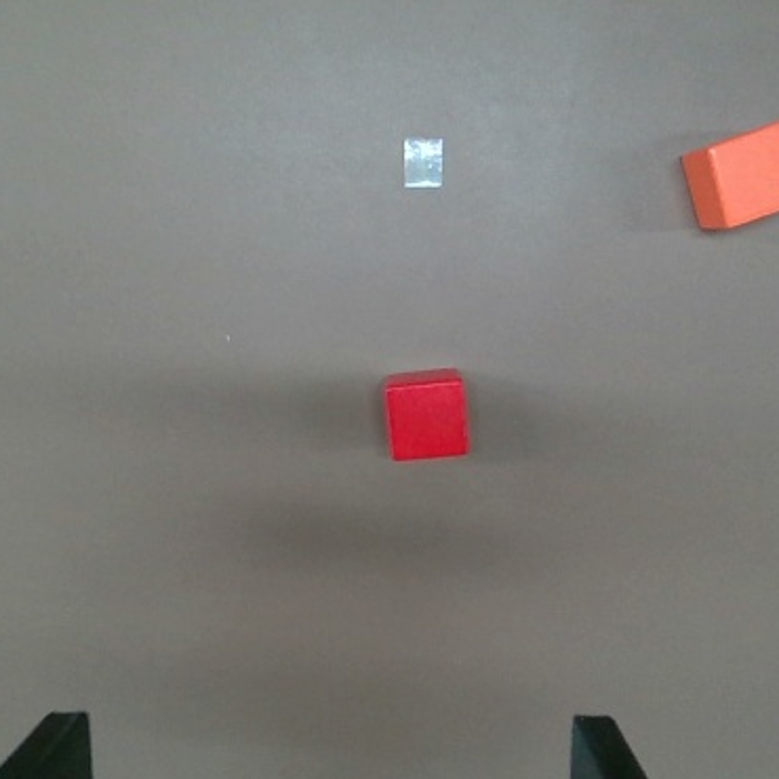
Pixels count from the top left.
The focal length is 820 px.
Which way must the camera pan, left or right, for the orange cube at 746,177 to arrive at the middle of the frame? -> right
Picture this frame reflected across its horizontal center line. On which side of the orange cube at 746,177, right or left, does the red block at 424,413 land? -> left
